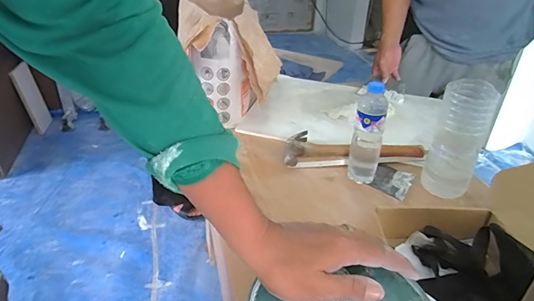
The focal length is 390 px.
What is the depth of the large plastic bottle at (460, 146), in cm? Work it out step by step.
Opposite edges: (477, 79), (439, 197)
Real size parallel to the image plane ≈ 25.2 cm
Apparent size = sqrt((477 - 439)^2 + (197 - 79)^2) = 124 px
Depth = focal length * real size / apparent size = 390 * 25.2 / 124 = 79.3 cm
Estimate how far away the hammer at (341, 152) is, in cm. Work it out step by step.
Opposite edges: (285, 148), (425, 149)
Real size parallel to the image plane ≈ 33.7 cm
Apparent size = sqrt((425 - 285)^2 + (149 - 148)^2) = 140 px
Depth = focal length * real size / apparent size = 390 * 33.7 / 140 = 93.9 cm
